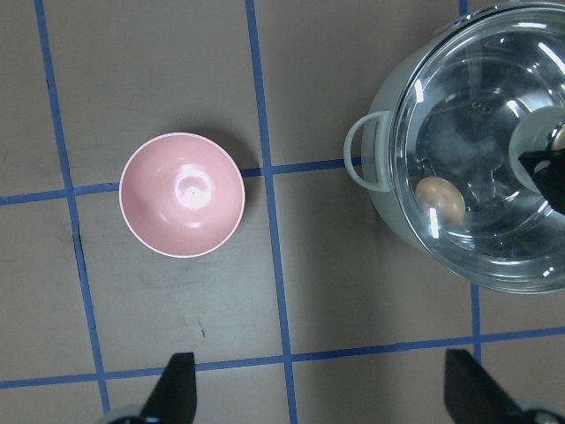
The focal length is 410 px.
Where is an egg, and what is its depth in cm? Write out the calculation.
Location: (436, 193)
Endpoints: (418, 182), (463, 217)
Span in pixels = √((463 - 418)² + (217 - 182)²) = 57 px
Physical span ≈ 5.6 cm
Depth = focal length × physical span / span in pixels = 410 × 5.6 / 57 = 40.3 cm
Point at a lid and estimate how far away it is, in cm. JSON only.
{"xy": [465, 121], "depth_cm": 44.2}
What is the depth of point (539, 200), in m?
0.430
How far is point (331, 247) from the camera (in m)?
0.501
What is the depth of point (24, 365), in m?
0.522
